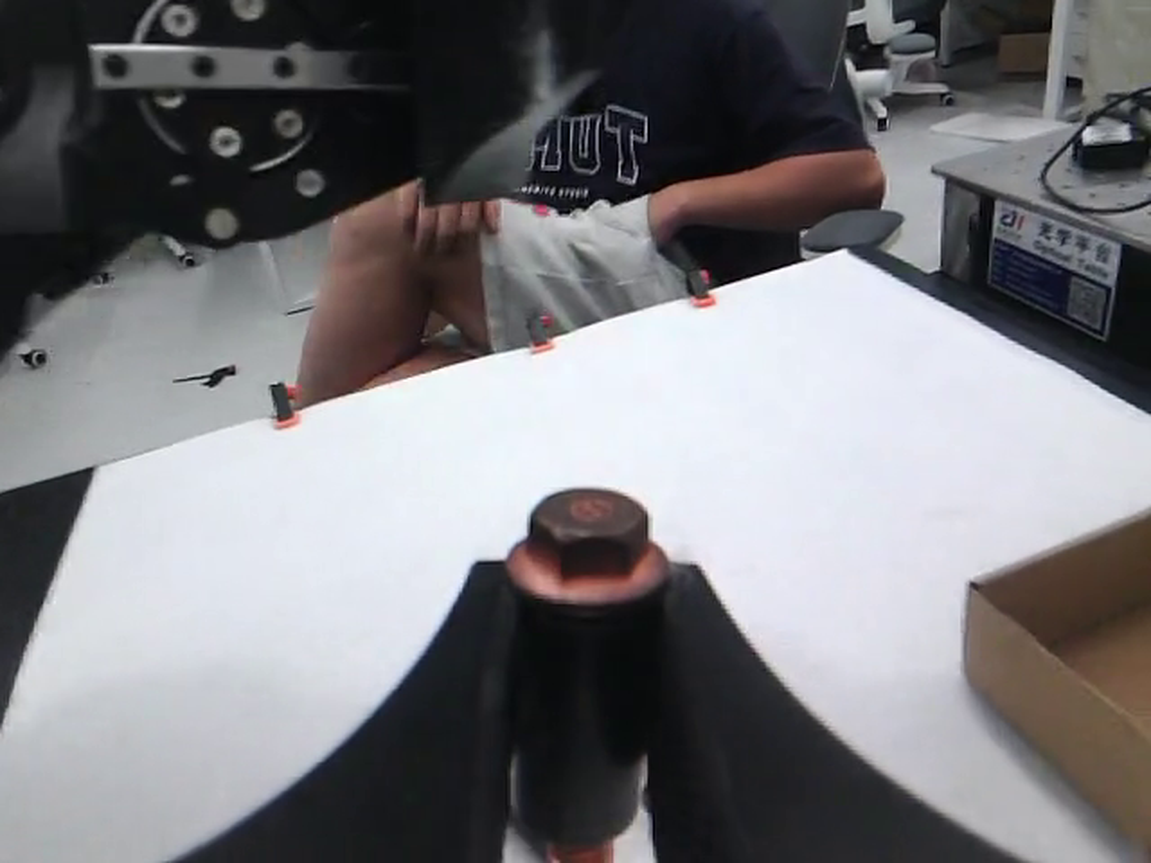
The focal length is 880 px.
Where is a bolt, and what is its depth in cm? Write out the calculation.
Pixel: (594, 529)
Endpoints: (529, 533), (648, 533)
Span in the image = 648 - 529 = 119 px
Real span: about 1.5 cm
Depth = focal length * real span / span in the image = 880 * 1.5 / 119 = 11.1 cm
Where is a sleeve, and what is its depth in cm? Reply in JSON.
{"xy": [781, 115], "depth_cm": 91.8}
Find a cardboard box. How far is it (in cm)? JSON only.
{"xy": [1081, 684], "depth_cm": 28.5}
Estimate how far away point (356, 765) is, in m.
0.073
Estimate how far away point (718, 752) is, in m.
0.074
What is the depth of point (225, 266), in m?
3.032
